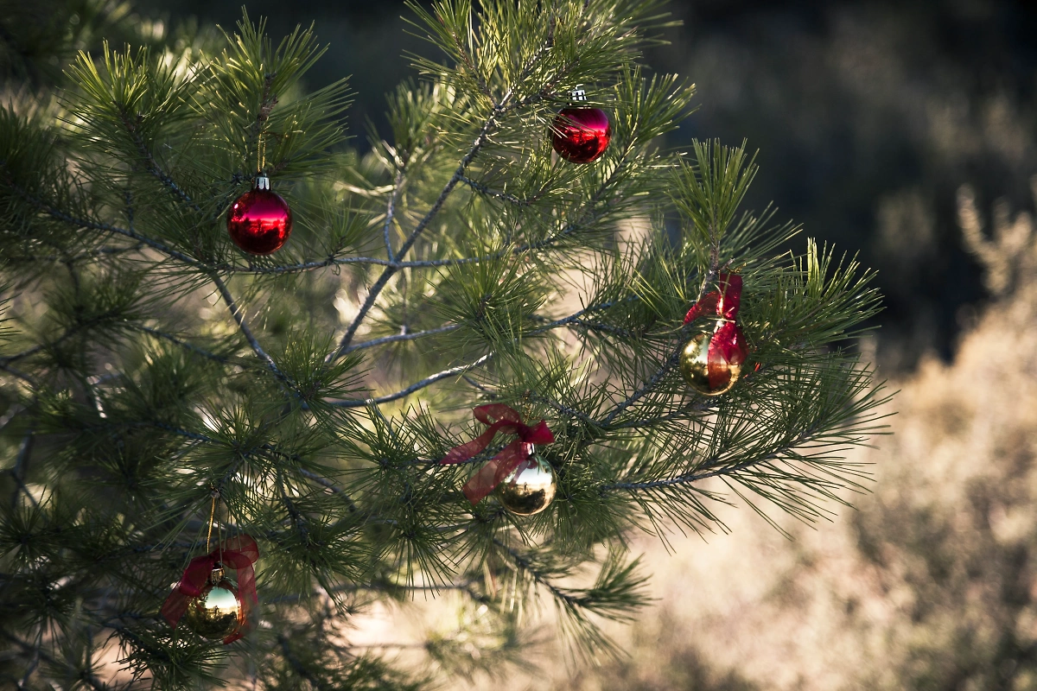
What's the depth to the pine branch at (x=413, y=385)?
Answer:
118.3 centimeters
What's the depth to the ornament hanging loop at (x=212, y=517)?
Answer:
95.6 centimeters
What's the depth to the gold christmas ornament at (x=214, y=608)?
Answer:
98.6 centimeters
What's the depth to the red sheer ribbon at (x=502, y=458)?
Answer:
97.5 centimeters
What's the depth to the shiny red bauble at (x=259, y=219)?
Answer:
98.7 centimeters
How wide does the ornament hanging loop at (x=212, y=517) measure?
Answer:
0.6 centimeters
